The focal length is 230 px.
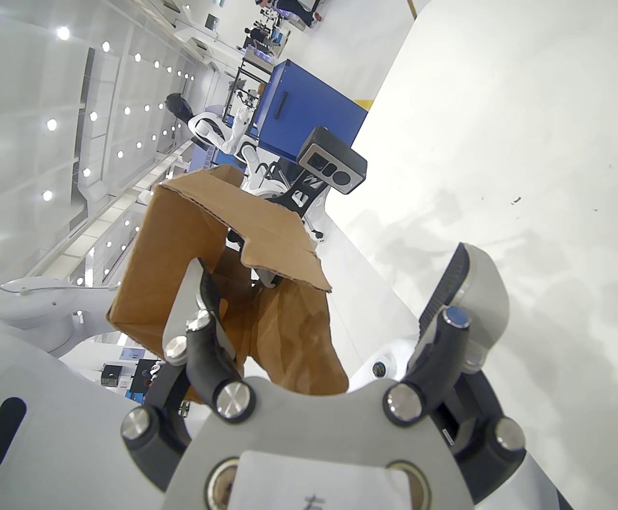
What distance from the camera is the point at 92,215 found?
4778 millimetres

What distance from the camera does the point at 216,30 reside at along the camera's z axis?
4.961 metres

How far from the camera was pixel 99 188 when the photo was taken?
4.785m

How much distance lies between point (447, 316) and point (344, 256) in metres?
1.686

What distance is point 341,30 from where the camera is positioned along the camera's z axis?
3.088 metres

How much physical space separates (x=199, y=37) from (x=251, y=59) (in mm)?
2062

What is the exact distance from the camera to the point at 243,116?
201.8 cm

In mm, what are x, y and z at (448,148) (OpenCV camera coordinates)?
(224, -165, 390)

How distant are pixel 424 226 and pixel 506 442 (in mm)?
368

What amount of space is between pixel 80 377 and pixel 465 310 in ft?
1.403

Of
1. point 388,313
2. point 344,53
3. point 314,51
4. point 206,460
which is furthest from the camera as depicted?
point 314,51

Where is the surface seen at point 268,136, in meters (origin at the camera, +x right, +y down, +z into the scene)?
(-0.246, -0.587, 1.224)

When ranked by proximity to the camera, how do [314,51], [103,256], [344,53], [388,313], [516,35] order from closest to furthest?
[516,35]
[388,313]
[344,53]
[314,51]
[103,256]

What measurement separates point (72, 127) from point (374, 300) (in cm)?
594.6

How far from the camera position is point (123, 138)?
5.040 m

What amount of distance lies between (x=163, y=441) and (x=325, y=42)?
472.6cm

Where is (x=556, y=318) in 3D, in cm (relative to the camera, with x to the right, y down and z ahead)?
(24.2, 7.2, 22.5)

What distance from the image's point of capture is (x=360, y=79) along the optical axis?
219.5 centimetres

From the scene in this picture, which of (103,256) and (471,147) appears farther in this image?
(103,256)

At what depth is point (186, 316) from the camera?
95mm

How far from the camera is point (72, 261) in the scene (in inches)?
165.92

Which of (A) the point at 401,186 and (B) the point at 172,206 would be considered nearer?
(B) the point at 172,206

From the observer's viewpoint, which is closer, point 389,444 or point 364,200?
point 389,444
